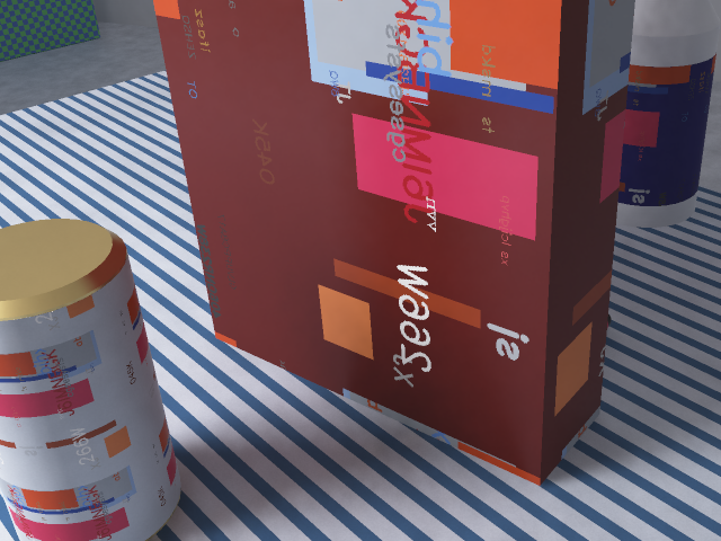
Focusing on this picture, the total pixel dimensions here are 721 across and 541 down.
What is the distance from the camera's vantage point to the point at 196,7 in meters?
0.375

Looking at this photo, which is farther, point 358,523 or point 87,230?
point 358,523

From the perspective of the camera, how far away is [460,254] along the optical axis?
0.341m

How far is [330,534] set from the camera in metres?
0.357

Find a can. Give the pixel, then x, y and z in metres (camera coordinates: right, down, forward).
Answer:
[60,380], at (-0.101, 0.037, 0.306)

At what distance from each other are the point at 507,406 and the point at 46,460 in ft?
0.576

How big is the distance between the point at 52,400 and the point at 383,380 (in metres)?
0.150

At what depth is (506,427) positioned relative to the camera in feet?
1.203

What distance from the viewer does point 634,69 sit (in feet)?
1.672

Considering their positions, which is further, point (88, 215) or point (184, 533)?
point (88, 215)

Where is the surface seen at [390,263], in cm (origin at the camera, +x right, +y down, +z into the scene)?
(1.2, -0.3, 36.8)

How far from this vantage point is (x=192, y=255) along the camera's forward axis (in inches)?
22.24

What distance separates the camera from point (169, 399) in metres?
0.440

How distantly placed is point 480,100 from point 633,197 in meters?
0.277

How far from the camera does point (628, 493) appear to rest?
0.363 m

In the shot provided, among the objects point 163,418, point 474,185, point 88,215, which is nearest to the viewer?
point 474,185

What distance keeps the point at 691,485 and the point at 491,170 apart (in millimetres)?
162

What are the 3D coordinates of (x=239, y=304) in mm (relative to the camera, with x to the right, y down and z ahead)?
(-61, 17, 453)
